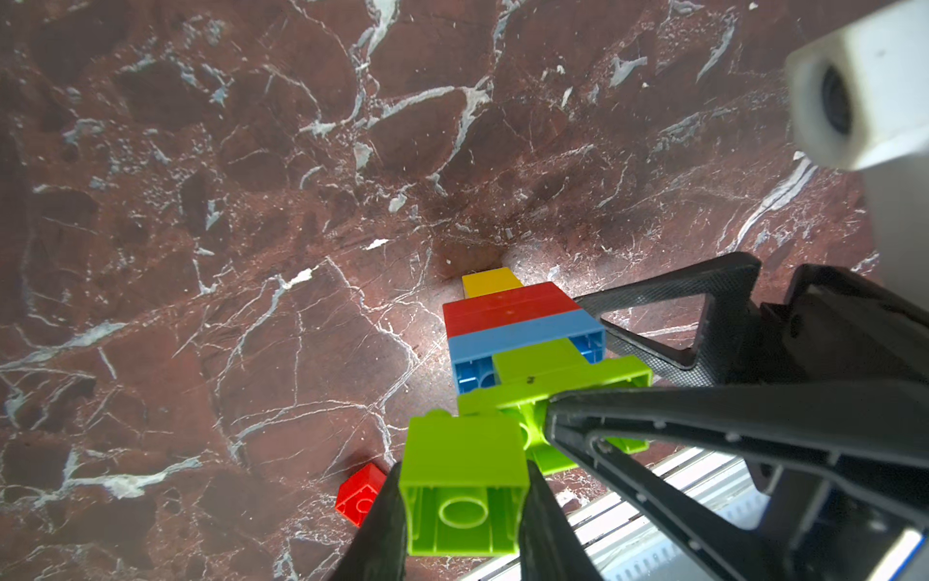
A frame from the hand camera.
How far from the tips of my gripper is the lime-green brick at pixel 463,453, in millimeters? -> 16 millimeters, roughly.
